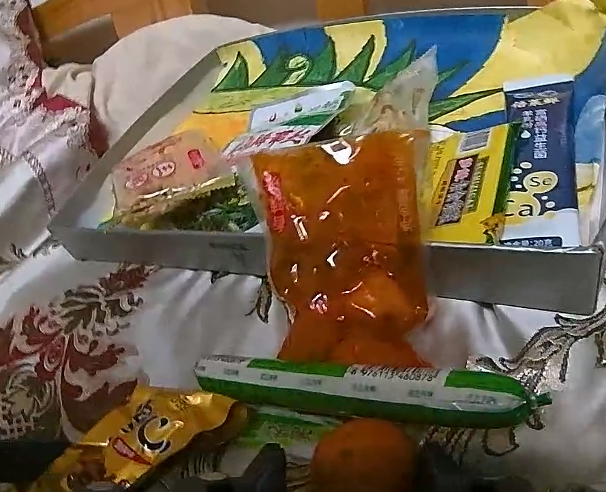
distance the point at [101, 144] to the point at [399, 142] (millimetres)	370
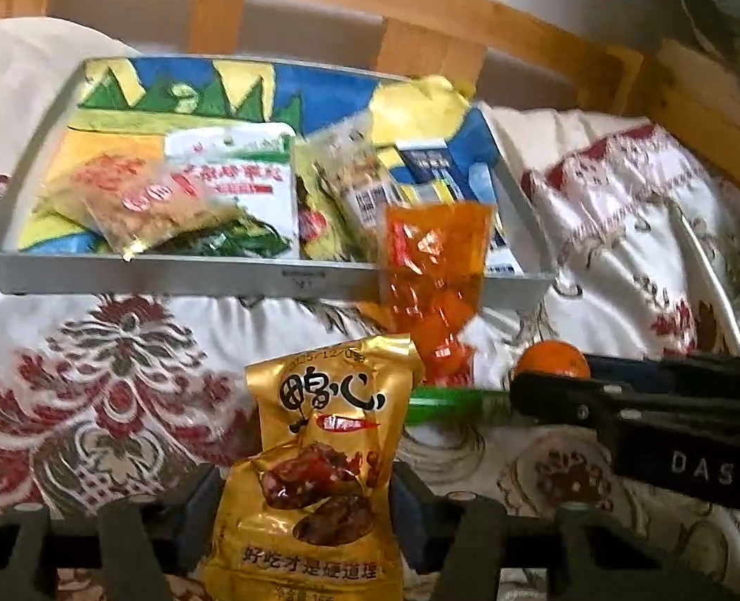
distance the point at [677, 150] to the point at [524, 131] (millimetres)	162
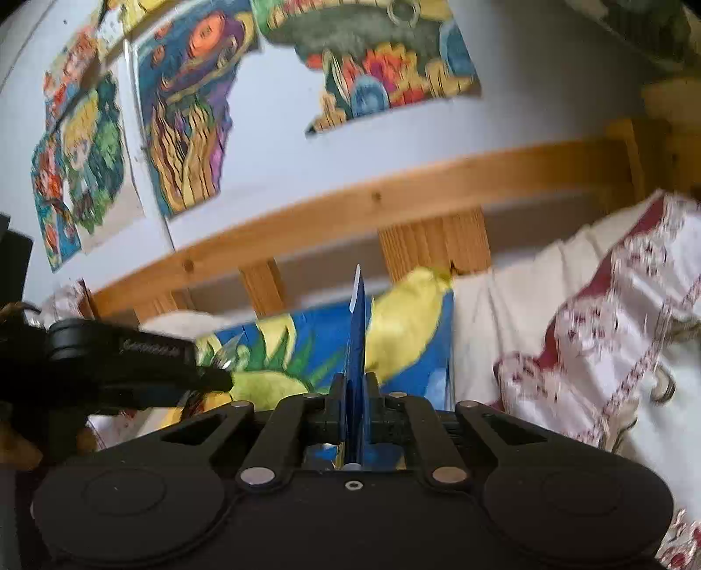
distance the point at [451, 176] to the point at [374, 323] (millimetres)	175
